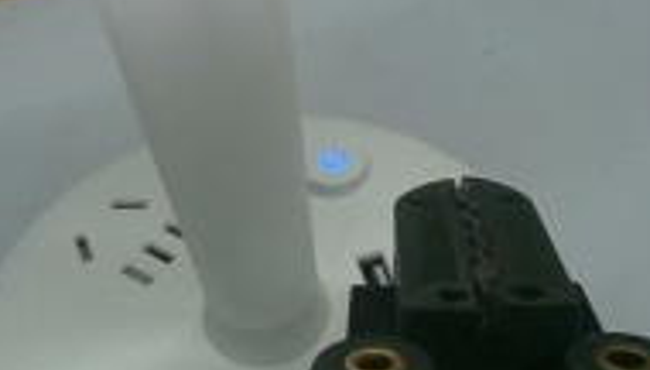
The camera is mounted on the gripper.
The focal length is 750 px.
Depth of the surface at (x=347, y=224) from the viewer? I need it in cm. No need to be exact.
about 16 centimetres
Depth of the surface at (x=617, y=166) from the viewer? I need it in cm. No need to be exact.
about 21 centimetres
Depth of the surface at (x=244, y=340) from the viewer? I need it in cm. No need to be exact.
about 13 centimetres
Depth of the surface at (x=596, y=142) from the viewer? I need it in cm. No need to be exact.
about 21 centimetres
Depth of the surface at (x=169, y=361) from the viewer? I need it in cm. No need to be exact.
about 14 centimetres
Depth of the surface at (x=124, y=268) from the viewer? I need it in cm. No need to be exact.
about 15 centimetres
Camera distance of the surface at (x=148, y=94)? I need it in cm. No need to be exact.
about 9 centimetres
